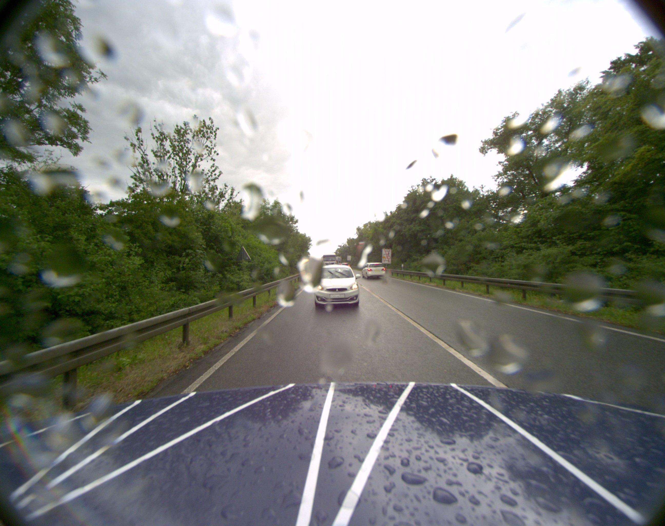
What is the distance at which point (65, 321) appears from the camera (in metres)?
4.55

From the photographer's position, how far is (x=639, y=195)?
8367 millimetres

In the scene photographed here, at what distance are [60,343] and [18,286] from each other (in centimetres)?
107

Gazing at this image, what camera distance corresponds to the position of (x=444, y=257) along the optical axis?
65.9ft

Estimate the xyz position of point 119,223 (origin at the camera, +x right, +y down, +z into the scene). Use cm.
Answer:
(-711, -139, 775)

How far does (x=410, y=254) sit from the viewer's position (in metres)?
29.8

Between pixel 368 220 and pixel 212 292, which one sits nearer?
pixel 212 292

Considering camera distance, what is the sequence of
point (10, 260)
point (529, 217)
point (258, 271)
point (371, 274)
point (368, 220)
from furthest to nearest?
1. point (368, 220)
2. point (371, 274)
3. point (258, 271)
4. point (529, 217)
5. point (10, 260)

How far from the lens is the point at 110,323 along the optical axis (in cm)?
479

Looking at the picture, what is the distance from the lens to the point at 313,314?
781cm

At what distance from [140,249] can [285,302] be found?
5.76m

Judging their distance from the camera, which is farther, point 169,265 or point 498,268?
point 498,268

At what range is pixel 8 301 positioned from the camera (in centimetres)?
340

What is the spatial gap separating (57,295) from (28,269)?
0.90m

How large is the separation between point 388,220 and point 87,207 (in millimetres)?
31439

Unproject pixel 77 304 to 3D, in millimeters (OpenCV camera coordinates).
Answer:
(-4191, 640, 3824)

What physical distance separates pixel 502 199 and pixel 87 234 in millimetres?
31049

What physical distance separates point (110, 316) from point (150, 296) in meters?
1.09

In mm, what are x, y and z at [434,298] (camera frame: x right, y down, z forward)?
(4483, 1461, 10343)

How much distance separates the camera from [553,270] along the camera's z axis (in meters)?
9.48

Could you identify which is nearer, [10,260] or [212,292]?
[10,260]

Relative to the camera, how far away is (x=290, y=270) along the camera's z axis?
103 feet

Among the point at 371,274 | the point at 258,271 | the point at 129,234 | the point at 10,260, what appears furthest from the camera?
the point at 371,274
